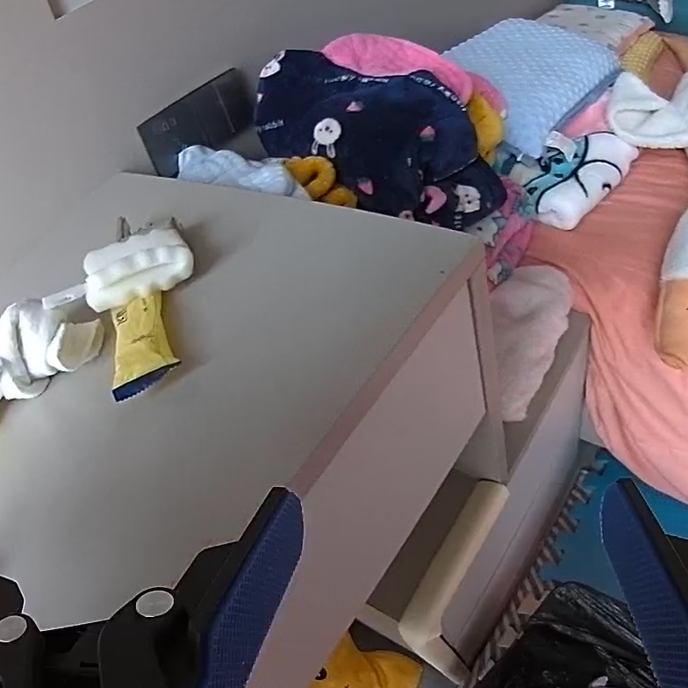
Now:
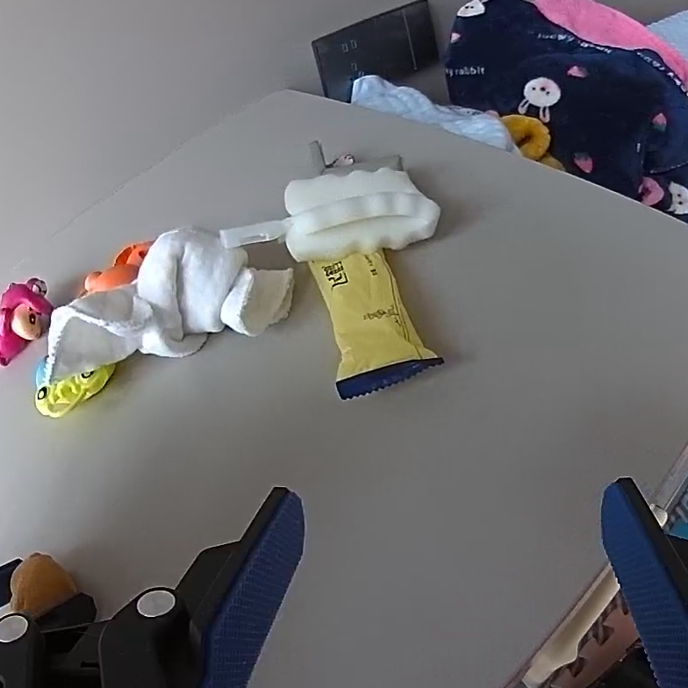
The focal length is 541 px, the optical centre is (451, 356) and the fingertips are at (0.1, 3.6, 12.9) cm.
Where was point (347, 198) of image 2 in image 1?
[122, 258]
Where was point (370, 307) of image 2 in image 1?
[136, 335]
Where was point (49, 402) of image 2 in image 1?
out of view
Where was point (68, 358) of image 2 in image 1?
out of view
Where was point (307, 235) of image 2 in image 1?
[98, 291]
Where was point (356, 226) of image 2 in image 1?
[131, 278]
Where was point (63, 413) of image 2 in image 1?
out of view
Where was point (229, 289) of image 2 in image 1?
[50, 340]
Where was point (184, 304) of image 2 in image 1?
[24, 356]
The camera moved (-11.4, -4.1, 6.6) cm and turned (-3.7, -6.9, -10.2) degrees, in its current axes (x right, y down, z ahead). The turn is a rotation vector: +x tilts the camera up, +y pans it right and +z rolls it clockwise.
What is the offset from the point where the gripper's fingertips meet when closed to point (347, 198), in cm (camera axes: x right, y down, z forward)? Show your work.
In image 1: (122, 258)
Lens distortion: too large to triangulate
Estimated depth ≈ 26.3 cm
Right of the camera ≈ -5.3 cm
Down from the camera ≈ -8.0 cm
From the fingertips = (right, down, depth) − fingertips = (-5.3, -8.0, 26.3) − (0.1, 3.6, 12.9) = (-5.4, -11.6, 13.4) cm
Would closing now pinch that exact spot? no
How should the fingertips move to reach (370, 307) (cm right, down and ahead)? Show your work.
In image 1: (136, 335)
Lens distortion: too large to triangulate
Estimated depth ≈ 24.8 cm
Right of the camera = (x − centre x) × depth ÷ focal length = (370 − 451) × 24.8 ÷ 541 = -3.7 cm
Down from the camera = (y − centre y) × depth ÷ focal length = (307 − 356) × 24.8 ÷ 541 = -2.2 cm
From the fingertips = (right, down, depth) − fingertips = (-3.7, -2.2, 24.8) − (0.1, 3.6, 12.9) = (-3.8, -5.8, 11.9) cm
Would closing now pinch that exact spot? no
